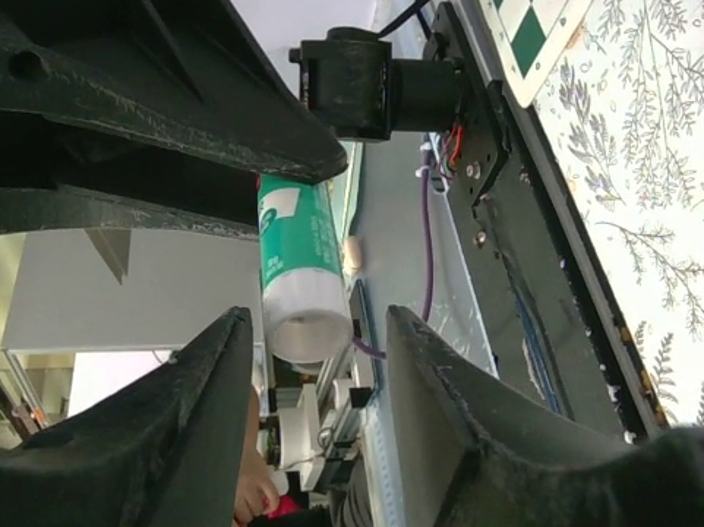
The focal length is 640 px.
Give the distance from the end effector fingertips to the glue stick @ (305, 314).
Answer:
14 mm
